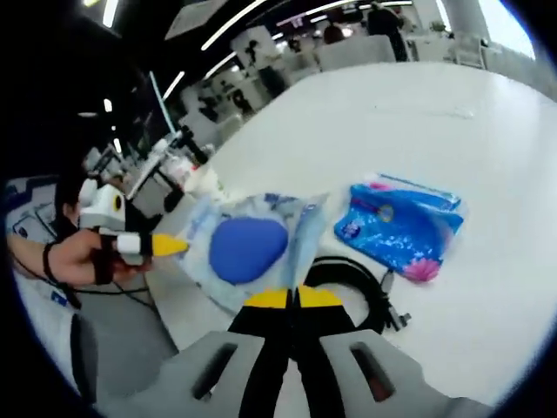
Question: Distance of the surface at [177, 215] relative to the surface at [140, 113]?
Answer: 20.0 inches.

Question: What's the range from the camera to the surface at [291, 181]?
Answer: 12.2 inches.

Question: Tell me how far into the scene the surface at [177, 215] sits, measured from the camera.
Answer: 17.5 inches.

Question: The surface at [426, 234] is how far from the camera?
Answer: 5.7 inches.

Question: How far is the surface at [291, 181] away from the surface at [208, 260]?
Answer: 7.2 inches.

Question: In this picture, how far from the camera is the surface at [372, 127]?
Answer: 12.2 inches.

